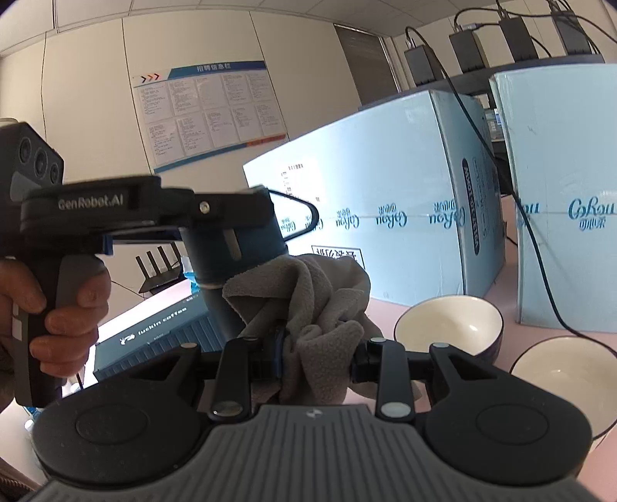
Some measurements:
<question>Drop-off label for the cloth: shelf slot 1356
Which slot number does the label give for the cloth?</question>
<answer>The label gives shelf slot 1356.</answer>
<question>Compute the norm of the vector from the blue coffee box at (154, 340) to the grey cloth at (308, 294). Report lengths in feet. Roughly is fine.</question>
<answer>Close to 1 ft.</answer>
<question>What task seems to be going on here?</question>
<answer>Someone seems to be using hand-held grippers to handle a cloth next to a dark container.</answer>
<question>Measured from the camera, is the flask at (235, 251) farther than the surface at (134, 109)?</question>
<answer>no</answer>
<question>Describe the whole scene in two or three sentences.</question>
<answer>A black gripper holds a bunched grey cloth above a pinkish table, with a dark cylindrical container just behind it. Light blue boxes and two pale bowls stand further back, and a hand grips another black device at the left. Papers are posted on the pale wall behind.</answer>
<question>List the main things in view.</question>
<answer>Grey cloth, black gripper, dark cylindrical container, light blue boxes, two bowls, a hand, black cables, wall notices</answer>
